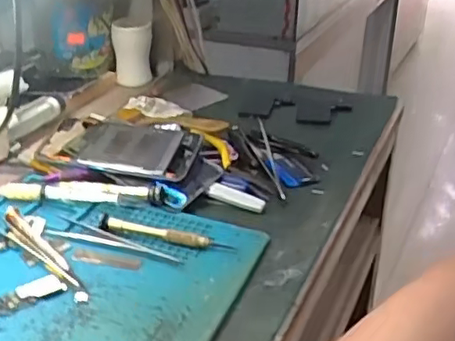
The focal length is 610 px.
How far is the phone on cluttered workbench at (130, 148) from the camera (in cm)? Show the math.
Opposite edges: (81, 142), (196, 158)
True size across the view ≈ 11.5 cm
Size in pixels = √((196 - 81)² + (158 - 142)²) = 116 px
Depth = focal length · true size / size in pixels = 610 · 11.5 / 116 = 60.5 cm
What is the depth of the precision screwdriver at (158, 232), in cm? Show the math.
Opposite edges: (99, 221), (231, 249)
True size across the view ≈ 11.2 cm
Size in pixels = √((231 - 99)² + (249 - 221)²) = 135 px
Depth = focal length · true size / size in pixels = 610 · 11.2 / 135 = 50.6 cm
